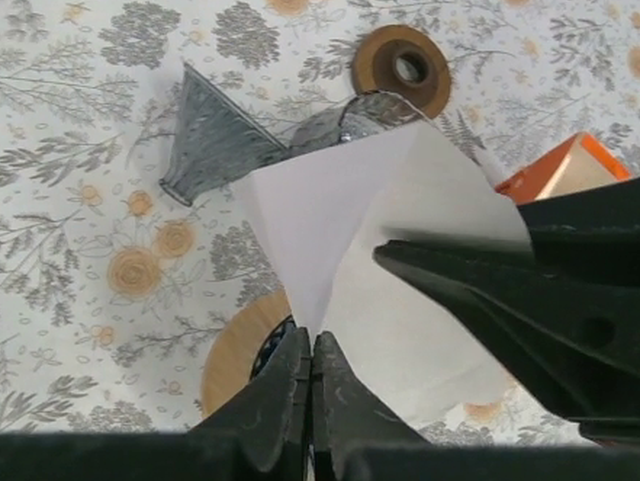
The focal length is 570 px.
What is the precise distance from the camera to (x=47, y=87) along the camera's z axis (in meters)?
0.44

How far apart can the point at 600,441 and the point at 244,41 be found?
1.458 ft

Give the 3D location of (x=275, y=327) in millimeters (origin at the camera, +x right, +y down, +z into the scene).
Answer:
(-24, 47, 301)

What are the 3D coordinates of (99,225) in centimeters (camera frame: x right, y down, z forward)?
(-17.0, -1.1, 43.6)

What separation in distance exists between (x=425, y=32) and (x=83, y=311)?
0.41 metres

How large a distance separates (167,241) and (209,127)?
0.10 meters

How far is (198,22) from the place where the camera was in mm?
495

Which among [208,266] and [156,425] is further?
[208,266]

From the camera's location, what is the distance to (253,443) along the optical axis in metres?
0.07

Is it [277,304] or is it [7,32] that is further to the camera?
[7,32]

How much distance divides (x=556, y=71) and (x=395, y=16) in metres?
0.20

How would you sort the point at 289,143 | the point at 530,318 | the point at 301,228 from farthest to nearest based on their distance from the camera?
the point at 289,143, the point at 301,228, the point at 530,318

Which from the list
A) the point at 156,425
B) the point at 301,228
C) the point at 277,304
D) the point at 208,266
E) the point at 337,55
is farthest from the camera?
the point at 337,55

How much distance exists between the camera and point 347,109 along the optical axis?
1.367 ft

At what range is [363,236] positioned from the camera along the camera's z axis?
17.4cm

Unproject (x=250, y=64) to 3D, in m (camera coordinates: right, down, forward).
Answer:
(-0.061, -0.154, 0.504)

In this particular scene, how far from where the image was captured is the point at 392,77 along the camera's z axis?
0.53 meters

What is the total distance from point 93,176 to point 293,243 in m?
0.32

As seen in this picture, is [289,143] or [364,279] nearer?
[364,279]

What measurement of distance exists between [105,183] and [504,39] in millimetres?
430

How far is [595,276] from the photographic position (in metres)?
0.15

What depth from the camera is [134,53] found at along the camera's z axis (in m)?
0.47

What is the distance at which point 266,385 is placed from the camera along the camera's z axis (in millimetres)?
100
